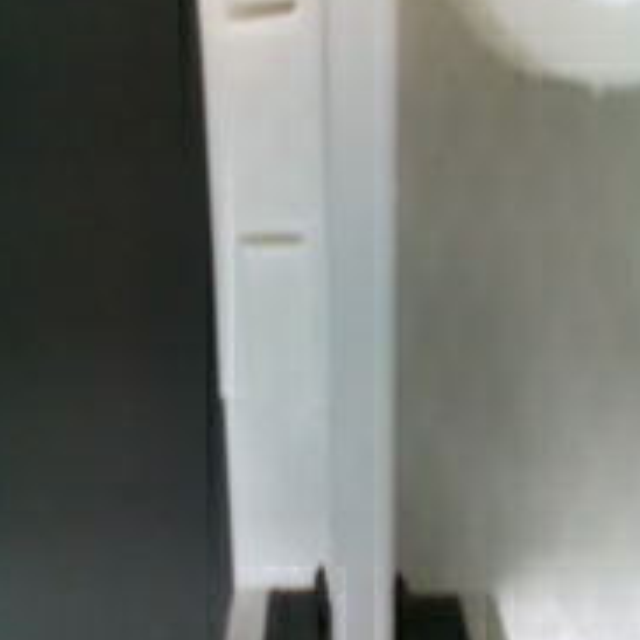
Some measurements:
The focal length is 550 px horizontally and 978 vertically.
the spot at pixel 484,155 observed depth - 0.075 m
viewer distance to the spot at pixel 71,162 - 0.134 m
the spot at pixel 529,547 range from camera - 0.081 m
the spot at pixel 561,250 depth from viewpoint - 0.075 m
excess range of the spot at pixel 110,236 relative to the spot at pixel 575,124 - 0.061 m
viewer distance to the spot at pixel 253,316 - 0.092 m
